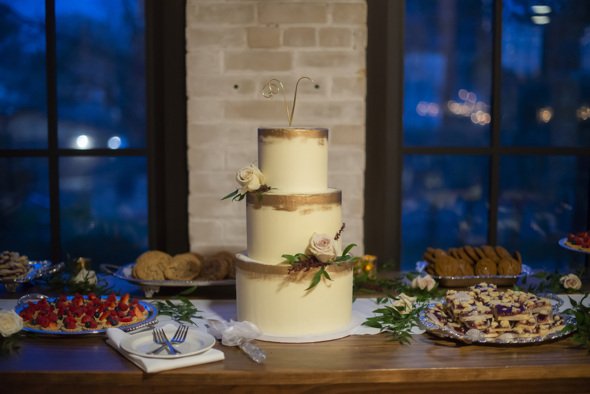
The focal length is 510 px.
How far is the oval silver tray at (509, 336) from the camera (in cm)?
128.2
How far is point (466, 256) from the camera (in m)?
1.91
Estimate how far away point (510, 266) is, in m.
1.84
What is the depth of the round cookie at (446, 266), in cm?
183.9
